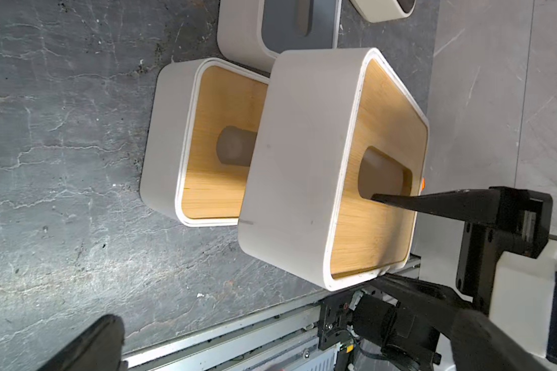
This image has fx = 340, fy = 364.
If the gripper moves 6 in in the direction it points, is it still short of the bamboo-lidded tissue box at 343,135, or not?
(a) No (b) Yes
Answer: (a)
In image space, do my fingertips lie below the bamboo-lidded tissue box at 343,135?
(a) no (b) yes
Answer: (b)
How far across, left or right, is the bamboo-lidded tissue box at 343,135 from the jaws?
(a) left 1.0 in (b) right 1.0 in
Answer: (b)
